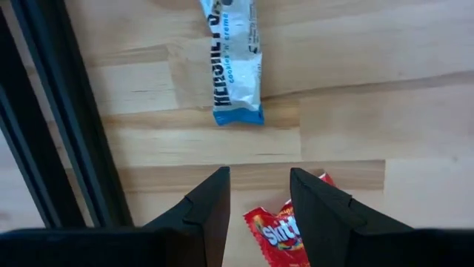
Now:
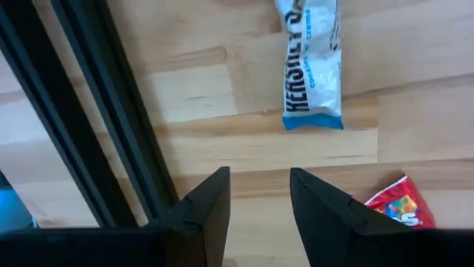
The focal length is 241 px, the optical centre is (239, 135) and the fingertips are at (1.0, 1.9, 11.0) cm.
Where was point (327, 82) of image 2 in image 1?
[245, 79]
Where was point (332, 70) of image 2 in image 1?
[252, 70]
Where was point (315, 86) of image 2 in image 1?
[233, 81]
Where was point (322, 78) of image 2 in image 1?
[241, 75]
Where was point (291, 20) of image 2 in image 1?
[211, 22]
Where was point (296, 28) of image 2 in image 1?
[215, 29]
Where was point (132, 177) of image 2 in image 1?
[76, 170]
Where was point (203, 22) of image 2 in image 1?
[147, 23]
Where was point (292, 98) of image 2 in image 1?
[216, 92]
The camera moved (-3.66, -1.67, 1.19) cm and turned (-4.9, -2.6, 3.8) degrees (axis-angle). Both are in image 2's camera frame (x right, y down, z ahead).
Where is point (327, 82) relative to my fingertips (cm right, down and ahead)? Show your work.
In image 1: (245, 79)
Lens distortion: small
With the camera's turn undone = (245, 79) rotated by (4.9, 2.6, -3.8) degrees = (252, 56)
Parallax in x = 252 - 327 = -75 px
Pixels from centre = 252 - 239 = 13 px
Depth = (focal length * move right - pixels from centre * move ahead) / parallax = (241 * (-3.66) - 13 * 1.19) / (-75) = (-882.06 - 15.47) / (-75) = -897.53 / (-75) = 12.0 cm
Right of the camera = (x - centre x) * depth / focal length = (327 - 239) * 12.0 / 241 = 4.4 cm
Down from the camera = (y - centre y) * depth / focal length = (82 - 135) * 12.0 / 241 = -2.6 cm
Offset = (right, down, depth) - fingertips = (4.4, -2.6, 12.0) - (1.0, 1.9, 11.0) = (3.4, -4.5, 1.0) cm
If I closed now, would that point be between the fingertips? no
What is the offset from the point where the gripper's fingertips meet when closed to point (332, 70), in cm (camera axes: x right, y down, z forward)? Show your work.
In image 1: (252, 70)
Lens distortion: small
With the camera's turn undone = (252, 70) rotated by (4.9, 2.6, -3.8) degrees = (258, 46)
Parallax in x = 258 - 332 = -74 px
Pixels from centre = 258 - 239 = 19 px
Depth = (focal length * move right - pixels from centre * move ahead) / parallax = (241 * (-3.66) - 19 * 1.19) / (-74) = (-882.06 - 22.61) / (-74) = -904.67 / (-74) = 12.2 cm
Right of the camera = (x - centre x) * depth / focal length = (332 - 239) * 12.2 / 241 = 4.7 cm
Down from the camera = (y - centre y) * depth / focal length = (70 - 135) * 12.2 / 241 = -3.3 cm
Offset = (right, down, depth) - fingertips = (4.7, -3.3, 12.2) - (1.0, 1.9, 11.0) = (3.7, -5.2, 1.2) cm
If I closed now, would that point be between the fingertips? no
